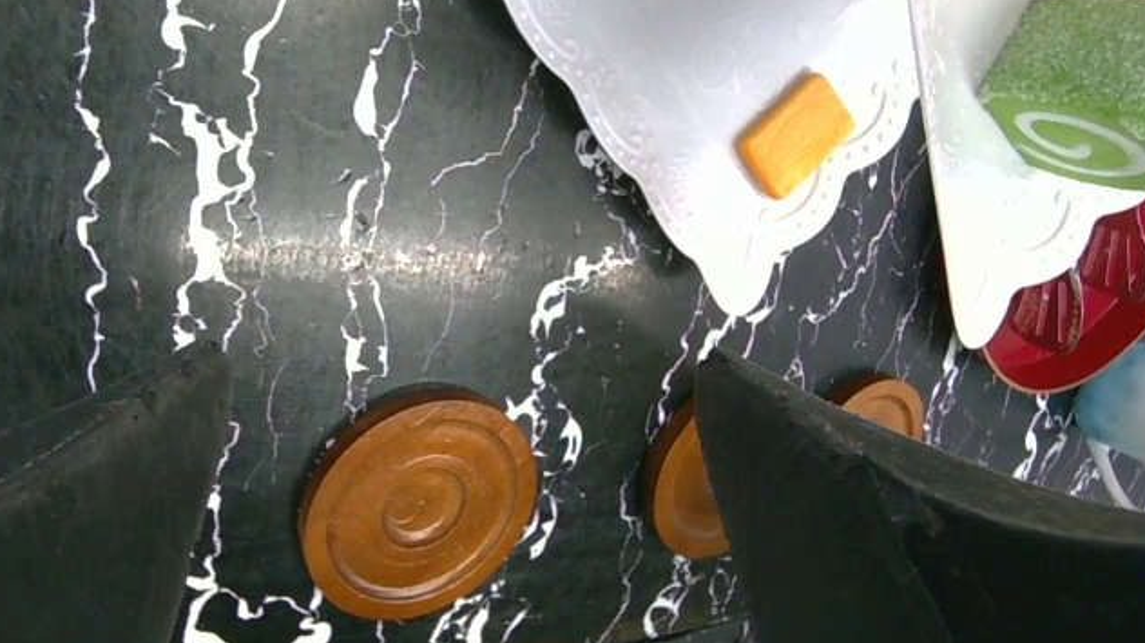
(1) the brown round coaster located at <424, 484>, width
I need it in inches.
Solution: 4.2 inches
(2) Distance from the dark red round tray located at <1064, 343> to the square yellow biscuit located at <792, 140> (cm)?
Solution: 28.5 centimetres
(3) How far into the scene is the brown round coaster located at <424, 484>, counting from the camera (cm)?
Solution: 34.3 centimetres
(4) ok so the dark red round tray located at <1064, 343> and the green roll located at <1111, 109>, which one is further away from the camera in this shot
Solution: The dark red round tray
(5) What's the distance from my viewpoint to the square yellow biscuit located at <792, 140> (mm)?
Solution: 367 millimetres
